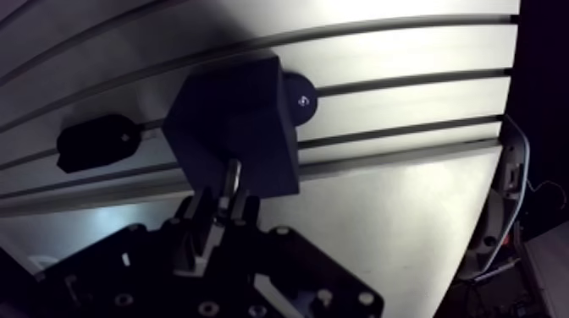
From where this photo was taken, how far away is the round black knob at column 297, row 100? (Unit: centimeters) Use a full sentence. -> In this image, the depth of the round black knob at column 297, row 100 is roughly 23.7 cm.
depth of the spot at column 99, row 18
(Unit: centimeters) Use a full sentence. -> The spot at column 99, row 18 appears at a camera distance of 20.2 cm.
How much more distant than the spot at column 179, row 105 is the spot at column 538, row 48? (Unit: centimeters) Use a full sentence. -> The range offset of the spot at column 538, row 48 beyond the spot at column 179, row 105 is 81.1 cm.
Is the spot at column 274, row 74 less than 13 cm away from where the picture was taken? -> Nope
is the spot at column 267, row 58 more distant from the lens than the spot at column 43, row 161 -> Nope
